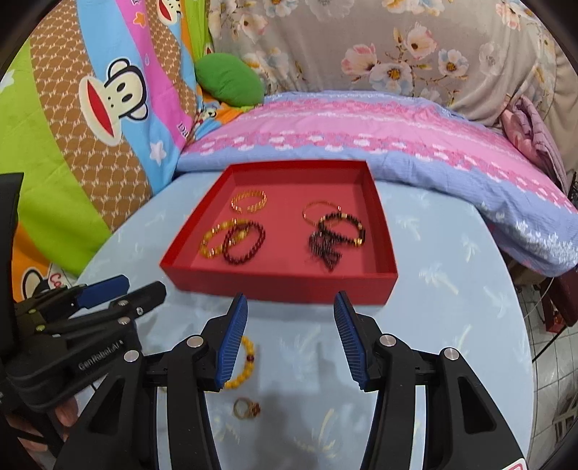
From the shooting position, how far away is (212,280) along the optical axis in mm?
212

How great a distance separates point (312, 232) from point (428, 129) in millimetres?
571

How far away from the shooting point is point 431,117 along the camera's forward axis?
2.147 ft

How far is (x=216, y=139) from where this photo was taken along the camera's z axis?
0.556 metres

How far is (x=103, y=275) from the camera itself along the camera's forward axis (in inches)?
10.77

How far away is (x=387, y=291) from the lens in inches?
7.34

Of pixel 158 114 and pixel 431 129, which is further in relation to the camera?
pixel 431 129

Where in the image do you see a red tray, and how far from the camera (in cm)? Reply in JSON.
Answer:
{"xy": [278, 282], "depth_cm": 19.7}

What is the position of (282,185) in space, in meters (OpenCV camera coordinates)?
(-0.014, -0.102, 0.389)

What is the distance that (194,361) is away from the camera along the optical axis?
6.7cm

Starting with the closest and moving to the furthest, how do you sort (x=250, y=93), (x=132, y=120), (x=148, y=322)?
(x=148, y=322) < (x=132, y=120) < (x=250, y=93)

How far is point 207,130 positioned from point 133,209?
0.374 metres

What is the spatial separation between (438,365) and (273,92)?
1.245m

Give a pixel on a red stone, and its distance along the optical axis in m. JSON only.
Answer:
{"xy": [257, 409], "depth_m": 0.148}

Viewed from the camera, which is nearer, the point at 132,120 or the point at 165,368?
the point at 165,368

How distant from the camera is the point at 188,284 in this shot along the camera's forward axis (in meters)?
0.231

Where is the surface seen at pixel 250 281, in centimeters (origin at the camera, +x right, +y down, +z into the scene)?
(-3.7, 3.6, 20.3)

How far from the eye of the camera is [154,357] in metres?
0.068

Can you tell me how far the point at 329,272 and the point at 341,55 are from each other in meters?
1.063

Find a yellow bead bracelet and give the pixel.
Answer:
(246, 369)
